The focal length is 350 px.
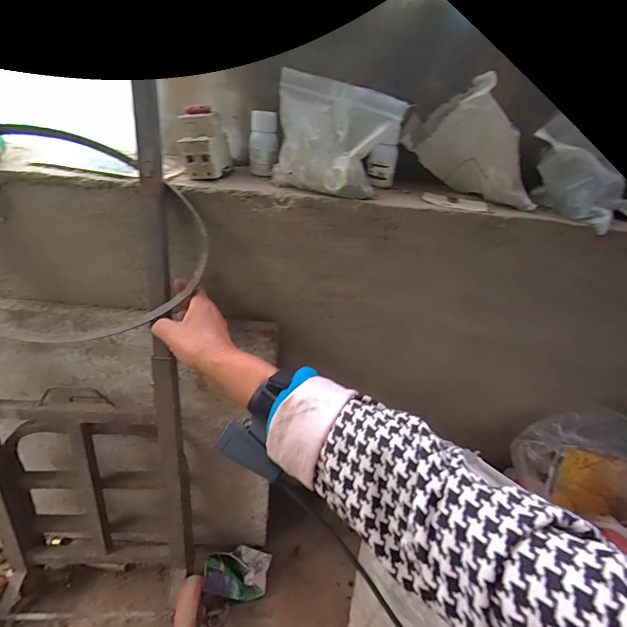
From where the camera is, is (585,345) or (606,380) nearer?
(585,345)

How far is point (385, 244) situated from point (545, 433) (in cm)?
45.9

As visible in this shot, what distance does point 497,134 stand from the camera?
40.8cm

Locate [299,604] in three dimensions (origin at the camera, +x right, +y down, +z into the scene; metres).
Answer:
(-0.025, 0.531, 0.630)

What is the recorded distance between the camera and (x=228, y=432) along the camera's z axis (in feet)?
1.082

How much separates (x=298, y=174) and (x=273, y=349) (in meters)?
0.234

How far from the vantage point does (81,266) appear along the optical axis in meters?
0.445

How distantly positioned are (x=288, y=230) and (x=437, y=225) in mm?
184

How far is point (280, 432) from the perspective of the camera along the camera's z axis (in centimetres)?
29.0

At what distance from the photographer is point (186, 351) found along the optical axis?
0.355 metres

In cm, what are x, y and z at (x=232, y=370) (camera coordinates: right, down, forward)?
(-7.9, 5.5, 33.4)

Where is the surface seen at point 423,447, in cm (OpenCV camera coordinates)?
(7.9, 9.6, 24.9)

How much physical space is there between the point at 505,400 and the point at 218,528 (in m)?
0.602

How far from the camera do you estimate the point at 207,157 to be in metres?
0.395

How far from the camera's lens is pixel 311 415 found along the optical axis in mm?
286

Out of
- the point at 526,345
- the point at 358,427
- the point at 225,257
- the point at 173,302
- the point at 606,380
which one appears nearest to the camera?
the point at 358,427

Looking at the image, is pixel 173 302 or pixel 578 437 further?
pixel 578 437

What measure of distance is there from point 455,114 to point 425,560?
44.0 centimetres

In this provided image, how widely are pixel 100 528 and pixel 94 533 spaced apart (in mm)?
11

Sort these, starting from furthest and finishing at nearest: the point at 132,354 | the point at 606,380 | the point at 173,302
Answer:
1. the point at 606,380
2. the point at 132,354
3. the point at 173,302

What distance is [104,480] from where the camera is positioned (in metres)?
0.531

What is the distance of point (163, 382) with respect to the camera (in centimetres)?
44.4

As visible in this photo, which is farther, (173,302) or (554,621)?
(173,302)
